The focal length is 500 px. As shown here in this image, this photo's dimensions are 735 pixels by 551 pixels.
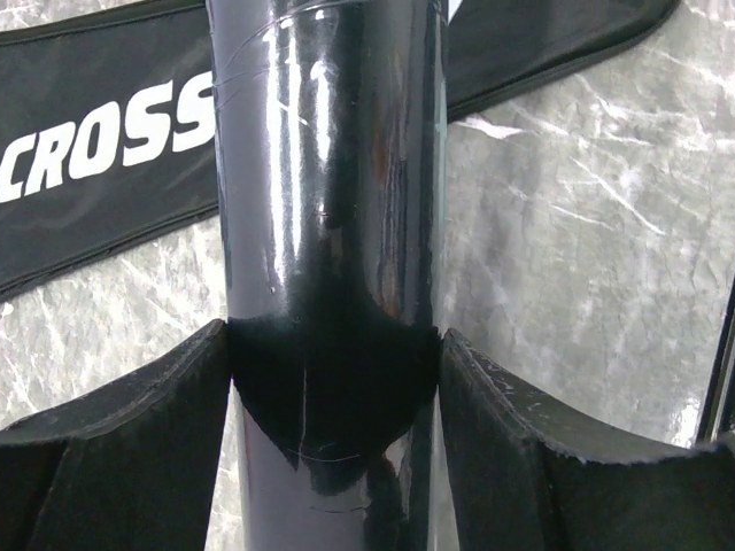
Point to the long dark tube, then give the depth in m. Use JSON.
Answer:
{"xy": [330, 207], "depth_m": 0.117}

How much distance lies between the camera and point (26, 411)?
1.111ft

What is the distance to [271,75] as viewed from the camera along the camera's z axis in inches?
4.47

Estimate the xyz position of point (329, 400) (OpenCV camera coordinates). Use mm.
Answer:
(-10, 31, 125)

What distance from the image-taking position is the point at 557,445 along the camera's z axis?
0.07 metres

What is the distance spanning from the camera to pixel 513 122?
25.5 cm

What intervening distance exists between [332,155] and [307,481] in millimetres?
84

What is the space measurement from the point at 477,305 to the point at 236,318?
0.15 metres

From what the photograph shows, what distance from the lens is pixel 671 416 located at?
213 mm

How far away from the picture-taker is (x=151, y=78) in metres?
0.34

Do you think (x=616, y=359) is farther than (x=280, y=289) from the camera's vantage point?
Yes

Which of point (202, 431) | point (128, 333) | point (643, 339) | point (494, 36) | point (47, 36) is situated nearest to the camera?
point (202, 431)

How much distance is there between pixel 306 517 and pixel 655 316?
176 mm

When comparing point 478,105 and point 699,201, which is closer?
point 699,201

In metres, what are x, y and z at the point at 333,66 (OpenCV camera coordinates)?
(-0.008, -0.047, 0.110)

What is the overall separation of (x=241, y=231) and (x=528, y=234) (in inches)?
6.41

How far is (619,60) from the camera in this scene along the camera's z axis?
243 millimetres

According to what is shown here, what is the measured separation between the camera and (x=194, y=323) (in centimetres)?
30.3
